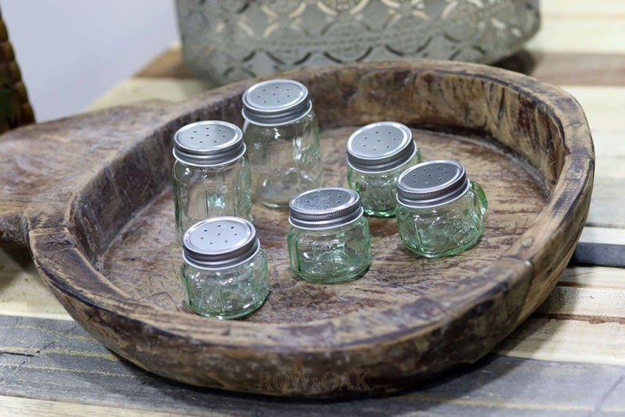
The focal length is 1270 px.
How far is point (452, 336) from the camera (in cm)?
65.7
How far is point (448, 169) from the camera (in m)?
0.773
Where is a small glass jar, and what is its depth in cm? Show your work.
Pixel: (281, 140)
Opposite edges: (275, 80), (286, 206)
Size in the image = sqrt((286 - 275)**2 + (206 - 80)**2) = 126 px
True size ~ 8.6 cm
Depth = focal length * true size / size in the image = 1270 * 8.6 / 126 = 86.7 cm
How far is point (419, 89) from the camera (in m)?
0.894
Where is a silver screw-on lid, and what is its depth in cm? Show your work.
Pixel: (219, 243)
Opposite edges: (183, 248), (256, 237)
Size in the image = sqrt((256 - 183)**2 + (248 - 237)**2) = 74 px
True size ~ 4.3 cm
Depth = focal length * true size / size in the image = 1270 * 4.3 / 74 = 73.8 cm
